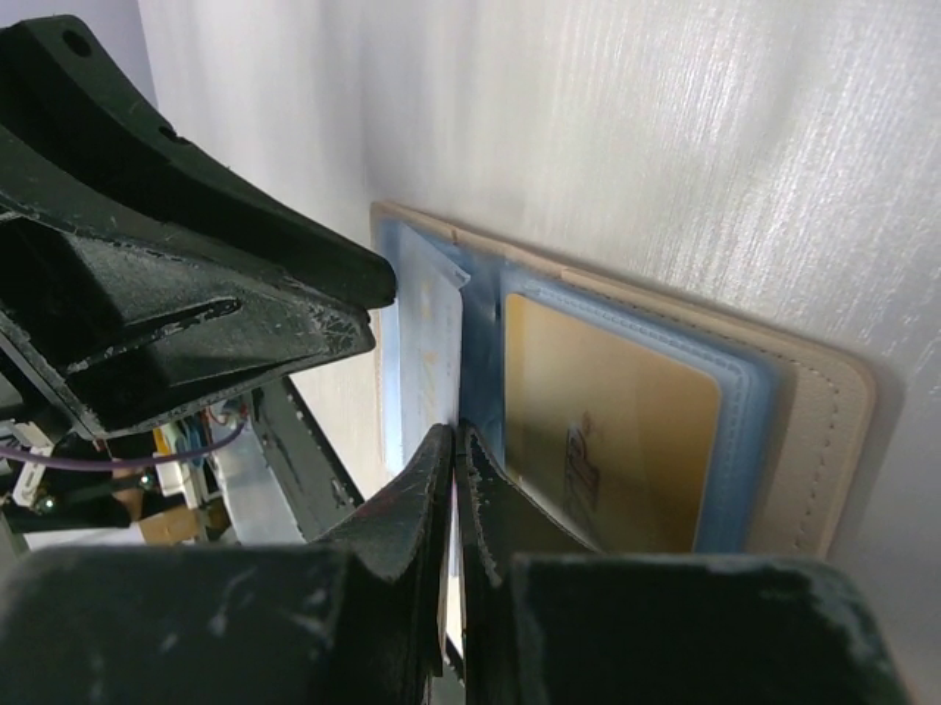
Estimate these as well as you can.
the gold credit card lateral side: Right.
